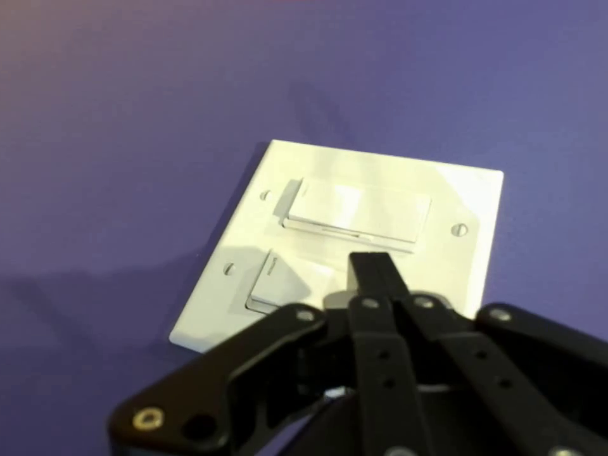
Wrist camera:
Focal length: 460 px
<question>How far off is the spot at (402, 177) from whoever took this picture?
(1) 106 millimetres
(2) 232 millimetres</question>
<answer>(2)</answer>
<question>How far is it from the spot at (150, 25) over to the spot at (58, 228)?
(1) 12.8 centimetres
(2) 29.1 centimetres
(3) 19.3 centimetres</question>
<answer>(3)</answer>
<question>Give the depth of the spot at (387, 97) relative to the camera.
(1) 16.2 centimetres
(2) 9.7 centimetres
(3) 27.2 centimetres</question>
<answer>(3)</answer>
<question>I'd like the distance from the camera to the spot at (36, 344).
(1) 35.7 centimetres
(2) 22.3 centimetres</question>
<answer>(2)</answer>
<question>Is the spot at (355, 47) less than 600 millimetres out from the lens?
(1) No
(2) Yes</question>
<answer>(2)</answer>
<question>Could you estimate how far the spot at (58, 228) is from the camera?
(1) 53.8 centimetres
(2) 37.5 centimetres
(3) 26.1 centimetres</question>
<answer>(3)</answer>
